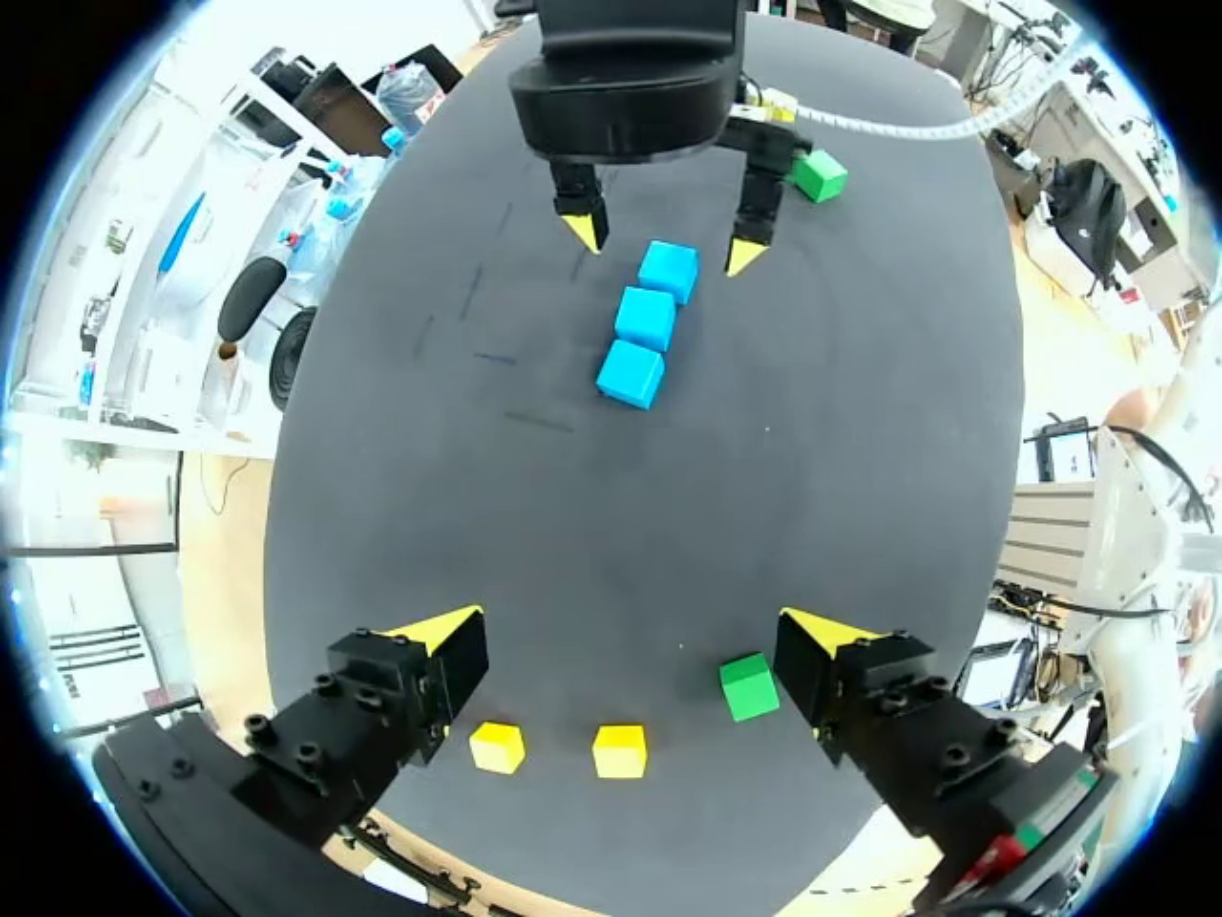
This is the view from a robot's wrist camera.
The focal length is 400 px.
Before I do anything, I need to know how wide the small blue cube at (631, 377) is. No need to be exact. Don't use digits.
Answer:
Four centimetres.
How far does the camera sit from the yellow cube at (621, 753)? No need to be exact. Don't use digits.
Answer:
Twenty-one centimetres.
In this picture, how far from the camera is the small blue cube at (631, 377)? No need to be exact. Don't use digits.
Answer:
Twenty-three centimetres.
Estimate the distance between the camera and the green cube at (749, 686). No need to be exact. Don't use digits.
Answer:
Twenty-one centimetres.
